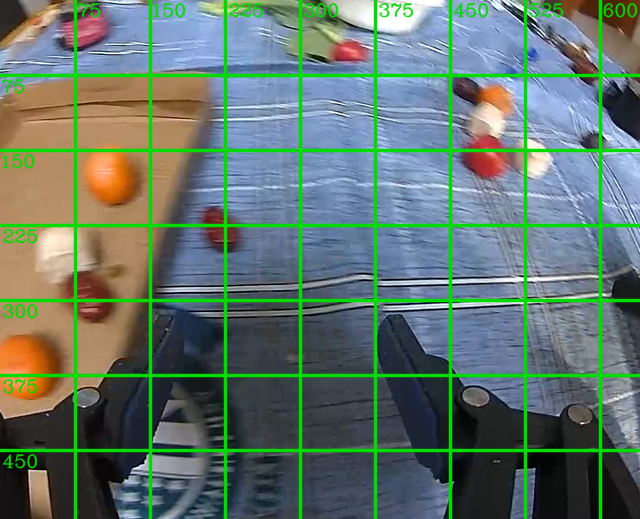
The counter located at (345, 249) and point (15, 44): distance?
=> From the counter located at (345, 249) to point (15, 44) it is 104.1 cm.
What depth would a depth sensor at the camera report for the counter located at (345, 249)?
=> The camera sees the counter located at (345, 249) at a depth of 21.2 cm.
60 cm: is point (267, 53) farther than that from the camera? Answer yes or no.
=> No
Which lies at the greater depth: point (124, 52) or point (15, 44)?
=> Checking point (124, 52) against point (15, 44), the farther from the camera turns out to be point (15, 44).
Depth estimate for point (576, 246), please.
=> The range from the camera to point (576, 246) is 22.9 cm.
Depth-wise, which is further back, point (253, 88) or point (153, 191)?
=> From the camera's viewpoint, the farther of point (253, 88) and point (153, 191) is point (253, 88).
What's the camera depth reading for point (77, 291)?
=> The camera is separated from point (77, 291) by 16.2 cm.
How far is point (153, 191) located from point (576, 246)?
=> As the crow flies, point (153, 191) to point (576, 246) is 29.4 cm.
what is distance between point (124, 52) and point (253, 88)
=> The real-world distance between point (124, 52) and point (253, 88) is approximately 17.1 cm.
